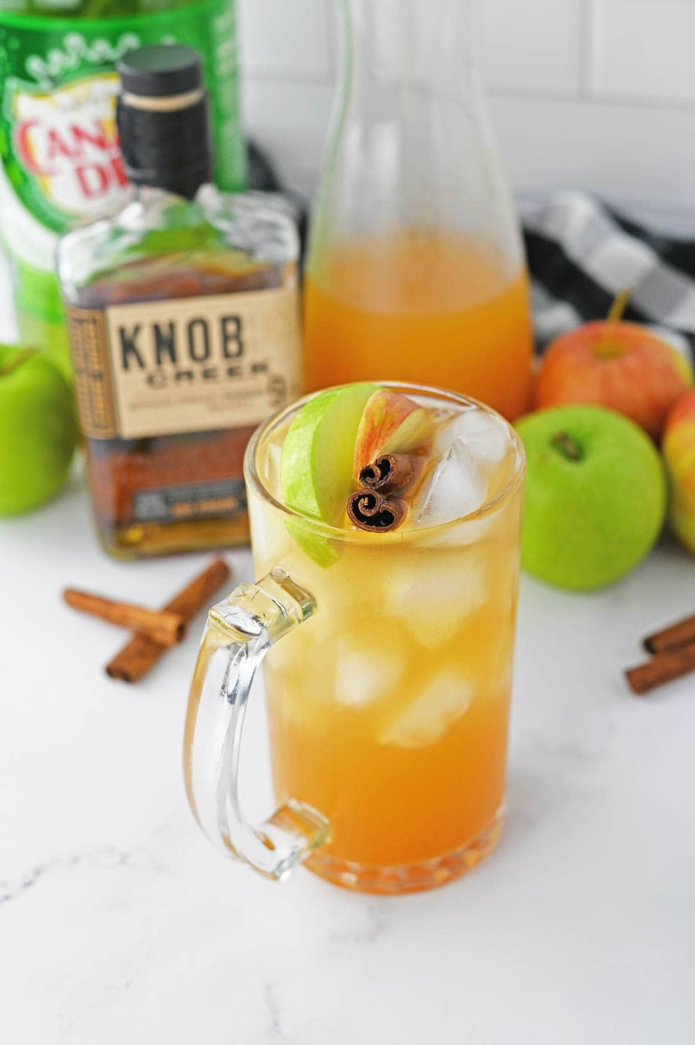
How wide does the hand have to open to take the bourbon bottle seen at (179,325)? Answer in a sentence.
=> I'd put it at 9.3 cm.
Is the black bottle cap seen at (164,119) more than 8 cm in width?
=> No.
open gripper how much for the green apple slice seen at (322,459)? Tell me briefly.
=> Around 2.2 cm, I'd say.
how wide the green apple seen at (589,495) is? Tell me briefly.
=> Maybe 7.4 cm.
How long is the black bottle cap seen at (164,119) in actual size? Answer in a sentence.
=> It's about 5.7 cm long.
